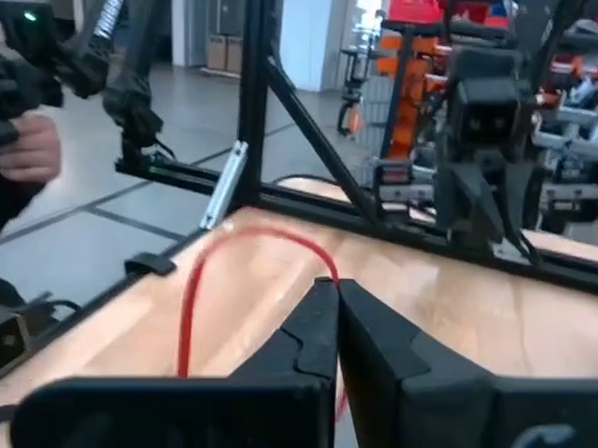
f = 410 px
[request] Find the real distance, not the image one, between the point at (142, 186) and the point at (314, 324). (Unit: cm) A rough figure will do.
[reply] 292 centimetres
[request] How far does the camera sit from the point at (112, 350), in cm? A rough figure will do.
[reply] 36 centimetres
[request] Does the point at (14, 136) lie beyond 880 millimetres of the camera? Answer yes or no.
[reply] no
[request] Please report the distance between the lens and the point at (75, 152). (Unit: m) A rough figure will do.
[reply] 3.21 metres
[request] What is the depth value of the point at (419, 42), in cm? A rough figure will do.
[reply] 220 centimetres
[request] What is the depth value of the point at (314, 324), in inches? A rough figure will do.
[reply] 3 inches
